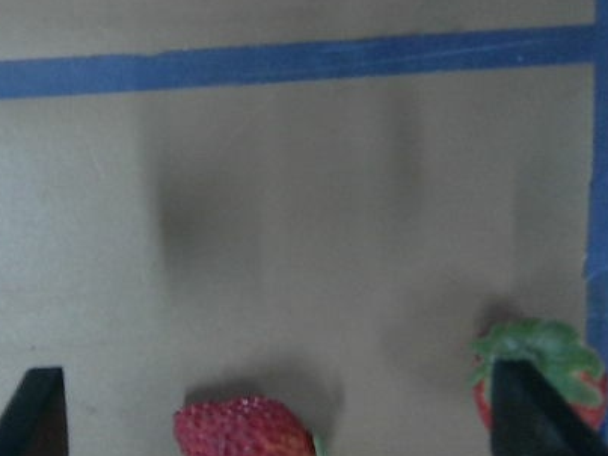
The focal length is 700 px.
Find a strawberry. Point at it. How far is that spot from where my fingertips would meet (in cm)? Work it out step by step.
Where the fingertips would meet: pixel (274, 380), depth ~ 16.0 cm
Strawberry: pixel (246, 441), depth ~ 17.2 cm
Forward = object depth - fingertip depth = 17.2 - 16.0 = 1.2 cm
Right of the fingertips ~ -0.6 cm
Down from the fingertips ~ 1.9 cm
Straight-line distance = sqrt(forward**2 + right**2 + down**2) = sqrt(1.2**2 + (-0.6)**2 + 1.9**2) = 2.3 cm
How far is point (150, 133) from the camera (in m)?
0.183
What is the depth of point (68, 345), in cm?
19.1
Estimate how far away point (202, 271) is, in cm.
18.8
